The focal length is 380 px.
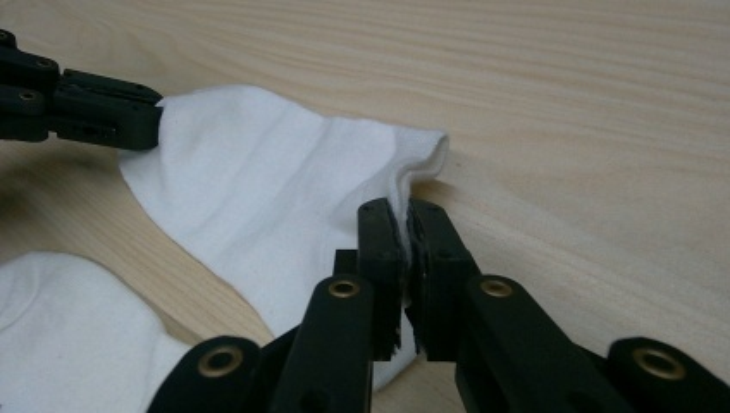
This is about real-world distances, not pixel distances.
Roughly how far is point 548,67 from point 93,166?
22.6 centimetres

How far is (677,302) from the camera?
10.4cm

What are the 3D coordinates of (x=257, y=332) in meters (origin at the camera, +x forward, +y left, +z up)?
(0.112, 0.032, -0.038)

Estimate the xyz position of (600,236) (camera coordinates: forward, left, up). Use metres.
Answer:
(0.117, -0.074, -0.010)

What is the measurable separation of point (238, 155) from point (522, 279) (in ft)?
0.42

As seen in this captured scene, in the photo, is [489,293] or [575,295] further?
[575,295]

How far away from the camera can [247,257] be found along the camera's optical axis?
0.433ft

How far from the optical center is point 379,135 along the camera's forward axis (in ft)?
0.47

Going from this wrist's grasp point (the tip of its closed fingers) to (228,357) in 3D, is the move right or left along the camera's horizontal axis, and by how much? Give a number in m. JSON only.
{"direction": "left", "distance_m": 0.030}

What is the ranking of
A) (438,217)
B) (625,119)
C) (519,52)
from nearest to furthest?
1. (438,217)
2. (625,119)
3. (519,52)

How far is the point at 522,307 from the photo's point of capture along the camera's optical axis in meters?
0.07

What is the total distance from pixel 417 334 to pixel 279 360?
0.105ft

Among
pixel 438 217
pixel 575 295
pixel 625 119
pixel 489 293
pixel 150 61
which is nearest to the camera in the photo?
pixel 489 293

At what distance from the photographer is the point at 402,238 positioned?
0.09 meters

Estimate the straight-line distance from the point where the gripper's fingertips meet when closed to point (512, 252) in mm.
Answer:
41

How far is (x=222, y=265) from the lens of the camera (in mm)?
139

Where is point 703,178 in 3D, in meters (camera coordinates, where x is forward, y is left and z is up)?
(0.118, -0.108, 0.009)

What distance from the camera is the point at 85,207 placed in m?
0.18

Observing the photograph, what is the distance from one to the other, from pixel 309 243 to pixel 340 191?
0.02 metres

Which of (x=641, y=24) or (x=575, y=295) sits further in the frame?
(x=641, y=24)

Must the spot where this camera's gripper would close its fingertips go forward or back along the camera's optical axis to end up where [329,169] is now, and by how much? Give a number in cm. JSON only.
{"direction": "forward", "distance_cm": 3.3}

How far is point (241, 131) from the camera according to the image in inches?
6.93

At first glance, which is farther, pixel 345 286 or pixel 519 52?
pixel 519 52

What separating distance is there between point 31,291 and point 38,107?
79mm

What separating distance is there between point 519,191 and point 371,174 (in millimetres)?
52

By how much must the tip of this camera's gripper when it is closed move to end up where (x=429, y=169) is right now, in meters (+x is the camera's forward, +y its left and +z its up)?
(0.010, -0.012, 0.019)

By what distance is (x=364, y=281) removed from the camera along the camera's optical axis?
7.2cm
